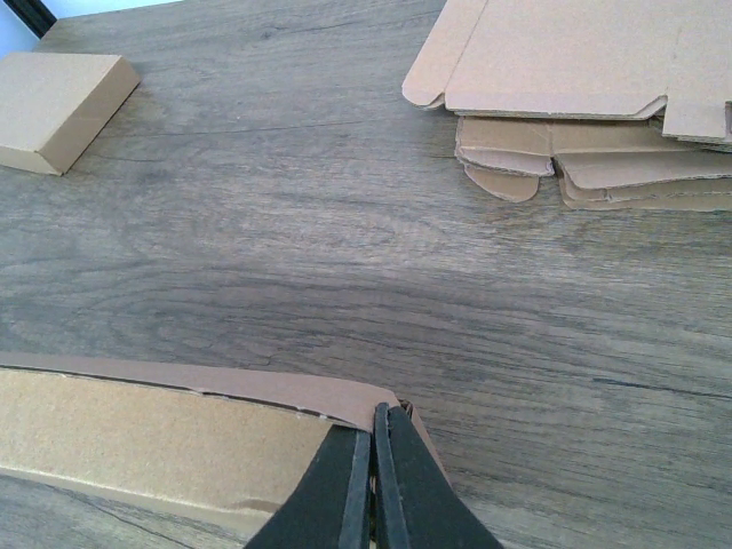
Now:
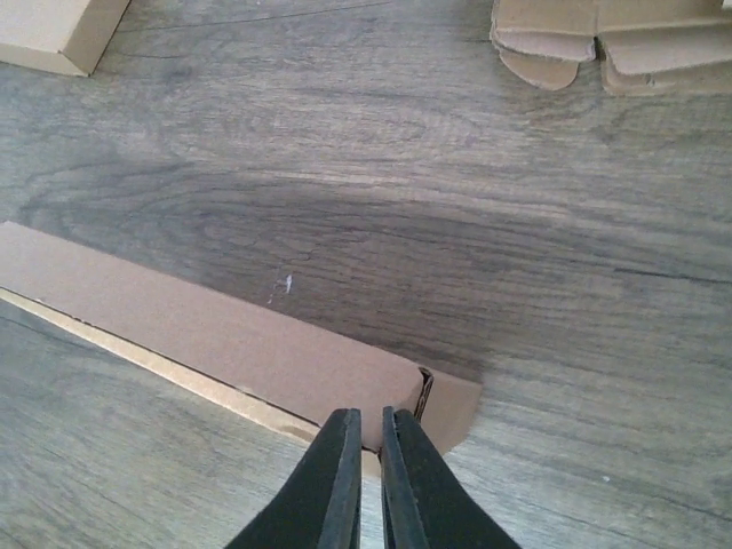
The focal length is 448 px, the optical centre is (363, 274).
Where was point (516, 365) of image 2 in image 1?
[496, 489]
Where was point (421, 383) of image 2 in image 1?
moved
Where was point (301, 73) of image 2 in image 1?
[274, 180]
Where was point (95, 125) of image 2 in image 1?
[59, 220]
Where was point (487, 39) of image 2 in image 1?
[453, 156]
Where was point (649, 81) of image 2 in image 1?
[606, 196]
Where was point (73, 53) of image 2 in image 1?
[50, 153]
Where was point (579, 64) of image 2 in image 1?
[539, 179]
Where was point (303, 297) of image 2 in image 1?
hidden
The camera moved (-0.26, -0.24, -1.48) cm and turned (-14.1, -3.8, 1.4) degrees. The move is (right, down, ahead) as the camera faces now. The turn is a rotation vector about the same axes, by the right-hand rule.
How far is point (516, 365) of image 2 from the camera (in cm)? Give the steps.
In image 1: (496, 489)
Lens distortion: small
Without the rotation = (496, 489) rotated by (14.1, 3.8, -1.4) degrees = (521, 365)
Disparity in x = 521 - 516 = 5 px, too small to triangulate
Depth ≈ 23.2 cm
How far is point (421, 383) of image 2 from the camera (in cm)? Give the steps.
In image 1: it moved, so can't triangulate
Depth ≈ 12.5 cm
